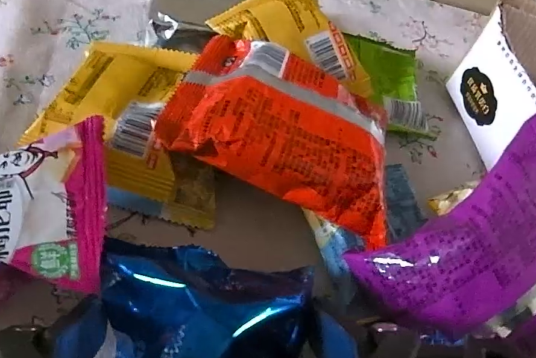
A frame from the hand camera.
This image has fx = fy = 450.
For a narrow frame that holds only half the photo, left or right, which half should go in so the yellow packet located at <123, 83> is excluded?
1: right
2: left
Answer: 1
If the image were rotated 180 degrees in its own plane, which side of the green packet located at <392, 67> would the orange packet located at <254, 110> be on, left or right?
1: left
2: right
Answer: 2
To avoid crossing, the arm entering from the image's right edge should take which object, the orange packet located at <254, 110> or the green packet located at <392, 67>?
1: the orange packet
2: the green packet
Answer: 2
